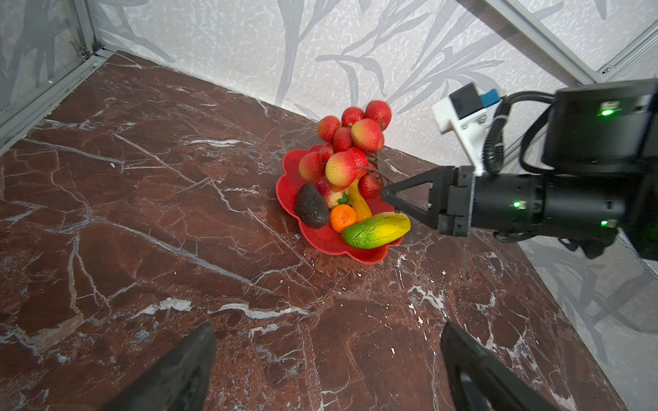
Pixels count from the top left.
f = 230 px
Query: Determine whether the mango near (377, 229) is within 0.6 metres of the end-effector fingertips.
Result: Yes
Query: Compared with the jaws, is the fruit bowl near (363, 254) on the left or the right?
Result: right
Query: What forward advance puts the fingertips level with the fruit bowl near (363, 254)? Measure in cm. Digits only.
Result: 24.6
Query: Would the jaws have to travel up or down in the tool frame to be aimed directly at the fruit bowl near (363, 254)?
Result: down
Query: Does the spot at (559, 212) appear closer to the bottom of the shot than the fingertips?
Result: No
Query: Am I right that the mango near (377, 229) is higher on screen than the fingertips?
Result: Yes
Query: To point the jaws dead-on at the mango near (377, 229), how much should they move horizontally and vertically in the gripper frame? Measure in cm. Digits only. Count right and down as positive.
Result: 8.5, 11.6
